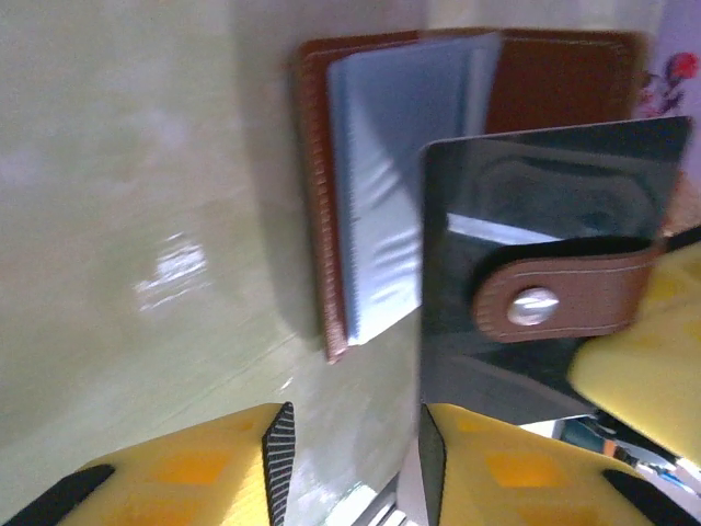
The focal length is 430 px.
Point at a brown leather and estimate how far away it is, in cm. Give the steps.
Position in the image: (599, 289)
Endpoints: (474, 307), (646, 287)
Size in the image = √((646 − 474)² + (307 − 287)²) = 173 px
Physical size ≈ 4.1 cm
Distance from the camera = focal length × physical size ÷ size in the image = 430 × 4.1 ÷ 173 = 10.2 cm
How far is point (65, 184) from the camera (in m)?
0.08
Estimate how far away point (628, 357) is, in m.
0.10
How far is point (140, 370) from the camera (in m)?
0.10
